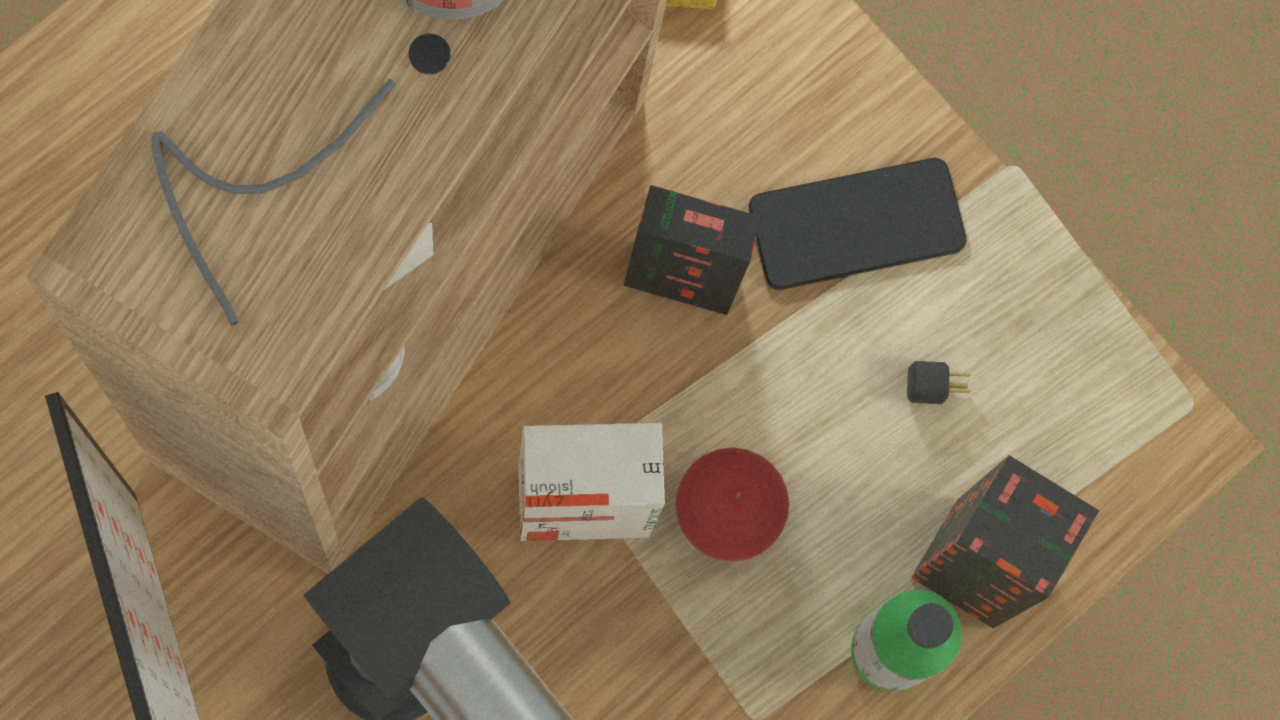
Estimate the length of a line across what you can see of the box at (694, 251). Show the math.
Actual span ≈ 8.3 cm
Edges: (636, 235), (747, 266)
Apparent span = sqrt((747 - 636)^2 + (266 - 235)^2) = 115 px
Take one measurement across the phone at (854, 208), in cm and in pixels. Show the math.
Actual span ≈ 7.7 cm
Edges: (847, 175), (867, 271)
Apparent span = sqrt((867 - 847)^2 + (271 - 175)^2) = 98 px
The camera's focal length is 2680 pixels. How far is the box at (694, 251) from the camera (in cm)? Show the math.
Distance from the camera = focal length * actual span / apparent span = 2680 * 8.3 / 115 = 193.4 cm
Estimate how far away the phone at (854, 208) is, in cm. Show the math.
Distance from the camera = focal length * actual span / apparent span = 2680 * 7.7 / 98 = 210.6 cm
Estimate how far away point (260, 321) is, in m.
1.433
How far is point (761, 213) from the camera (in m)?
2.067
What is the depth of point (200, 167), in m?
1.448
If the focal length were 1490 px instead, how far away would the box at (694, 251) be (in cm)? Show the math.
Distance from the camera = focal length * actual span / apparent span = 1490 * 8.3 / 115 = 107.5 cm
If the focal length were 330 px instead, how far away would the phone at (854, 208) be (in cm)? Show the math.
Distance from the camera = focal length * actual span / apparent span = 330 * 7.7 / 98 = 25.9 cm
